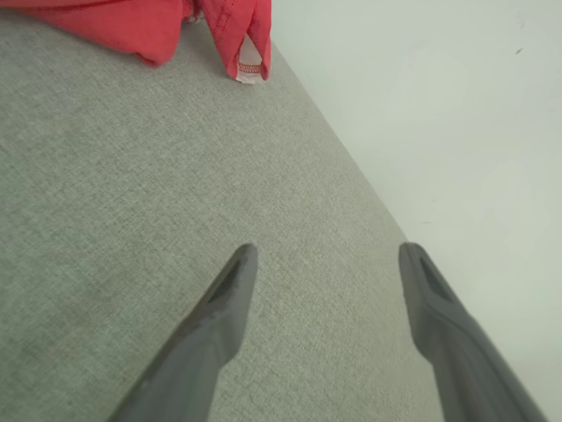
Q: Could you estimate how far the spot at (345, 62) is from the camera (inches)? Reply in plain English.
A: Measured from the camera, the spot at (345, 62) is 22.0 in away.
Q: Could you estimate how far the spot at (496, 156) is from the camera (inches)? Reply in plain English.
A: Measured from the camera, the spot at (496, 156) is 21.8 in away.
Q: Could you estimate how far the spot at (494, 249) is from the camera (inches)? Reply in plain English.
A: Measured from the camera, the spot at (494, 249) is 24.3 in away.
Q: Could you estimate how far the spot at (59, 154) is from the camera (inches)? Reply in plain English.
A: Measured from the camera, the spot at (59, 154) is 6.6 in away.
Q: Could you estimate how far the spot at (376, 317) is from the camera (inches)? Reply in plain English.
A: Measured from the camera, the spot at (376, 317) is 11.3 in away.
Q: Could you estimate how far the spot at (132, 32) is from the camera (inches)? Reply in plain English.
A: Measured from the camera, the spot at (132, 32) is 8.1 in away.
